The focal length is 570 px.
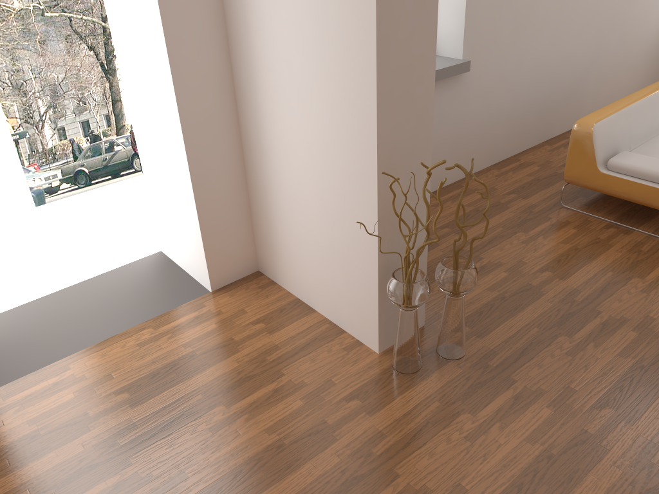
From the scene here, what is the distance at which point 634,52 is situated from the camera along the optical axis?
602cm

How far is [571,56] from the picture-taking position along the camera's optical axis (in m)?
5.24

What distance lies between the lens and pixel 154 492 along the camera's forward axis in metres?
2.30

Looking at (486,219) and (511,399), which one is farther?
(511,399)

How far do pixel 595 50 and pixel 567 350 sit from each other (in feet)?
12.4

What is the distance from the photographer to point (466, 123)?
4.59 meters

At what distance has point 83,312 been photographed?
150 inches

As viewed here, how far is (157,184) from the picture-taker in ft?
11.8

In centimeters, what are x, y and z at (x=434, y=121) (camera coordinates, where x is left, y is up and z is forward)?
(-80, 95, 432)

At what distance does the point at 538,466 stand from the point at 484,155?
3.12m

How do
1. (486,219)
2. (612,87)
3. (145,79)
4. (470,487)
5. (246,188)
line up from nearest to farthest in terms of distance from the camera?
1. (470,487)
2. (486,219)
3. (145,79)
4. (246,188)
5. (612,87)

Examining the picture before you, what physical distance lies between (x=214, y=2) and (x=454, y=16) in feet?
6.68

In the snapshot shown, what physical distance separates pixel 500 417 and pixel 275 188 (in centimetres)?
165

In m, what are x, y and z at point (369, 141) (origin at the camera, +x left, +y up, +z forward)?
(-0.17, 0.45, 2.42)

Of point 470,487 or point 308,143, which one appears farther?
point 308,143

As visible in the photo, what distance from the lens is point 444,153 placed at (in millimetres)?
4540

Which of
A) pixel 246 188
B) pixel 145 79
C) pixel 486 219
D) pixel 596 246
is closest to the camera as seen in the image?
pixel 486 219

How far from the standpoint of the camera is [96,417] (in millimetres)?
2676

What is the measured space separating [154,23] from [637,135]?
11.5 feet

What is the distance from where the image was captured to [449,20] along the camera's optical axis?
4.23m

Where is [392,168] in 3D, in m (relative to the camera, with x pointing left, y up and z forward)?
(-0.28, 0.35, 2.50)

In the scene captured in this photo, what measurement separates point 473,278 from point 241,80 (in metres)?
1.59

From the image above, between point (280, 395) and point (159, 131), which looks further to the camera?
point (159, 131)
